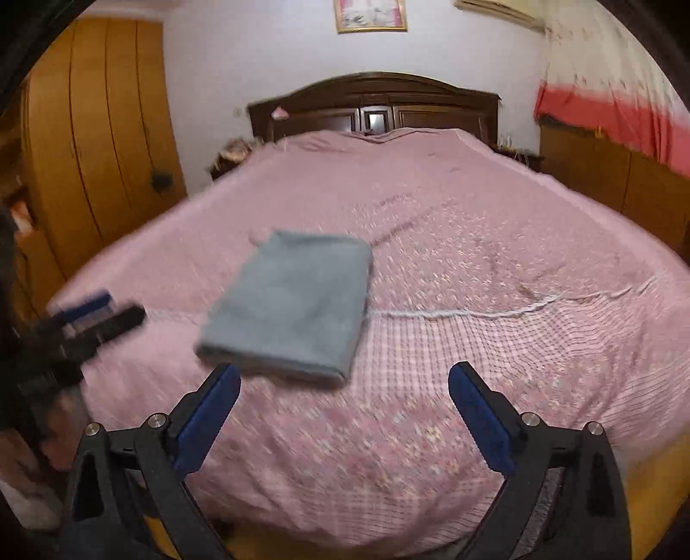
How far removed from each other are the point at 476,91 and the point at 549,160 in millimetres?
792

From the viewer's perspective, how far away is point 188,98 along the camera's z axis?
1.604 m

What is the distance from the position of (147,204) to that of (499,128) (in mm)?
2888

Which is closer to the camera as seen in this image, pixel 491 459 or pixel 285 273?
pixel 491 459

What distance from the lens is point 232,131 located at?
1.814m

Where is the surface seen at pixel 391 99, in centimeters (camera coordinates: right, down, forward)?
(34.3, -145.3, 162.0)

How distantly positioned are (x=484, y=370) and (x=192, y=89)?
2760mm

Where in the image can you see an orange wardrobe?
[99,142]

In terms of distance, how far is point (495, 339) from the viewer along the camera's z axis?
0.248 meters

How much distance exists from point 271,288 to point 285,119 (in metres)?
1.985

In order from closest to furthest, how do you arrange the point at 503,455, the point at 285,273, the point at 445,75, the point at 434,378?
the point at 503,455, the point at 434,378, the point at 285,273, the point at 445,75

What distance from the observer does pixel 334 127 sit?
1750mm

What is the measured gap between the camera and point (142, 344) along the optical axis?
0.896 ft

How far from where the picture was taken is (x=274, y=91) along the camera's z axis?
1.633 meters

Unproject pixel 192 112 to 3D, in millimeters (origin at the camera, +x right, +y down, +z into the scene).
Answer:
(-1386, -1600, 1683)

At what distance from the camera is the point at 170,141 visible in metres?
1.710

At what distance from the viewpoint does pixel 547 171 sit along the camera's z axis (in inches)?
56.31

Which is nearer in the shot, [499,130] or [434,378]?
[434,378]
